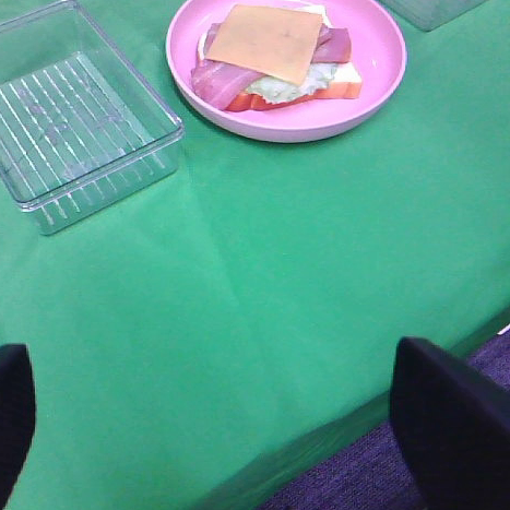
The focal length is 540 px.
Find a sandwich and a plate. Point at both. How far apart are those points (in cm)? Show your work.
Sandwich: pixel (270, 58), depth ≈ 46.1 cm
Plate: pixel (379, 52), depth ≈ 49.5 cm
Offset in the image plane ≈ 10.4 cm
Depth offset = 49.5 − 46.1 = 3.4 cm
Straight-line distance = √(offset in the image plane² + depth offset²) = √(10.4² + 3.4²) = 10.9 cm
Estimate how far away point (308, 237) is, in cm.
40.9
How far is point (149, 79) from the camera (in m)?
0.497
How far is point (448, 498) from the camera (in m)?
0.098
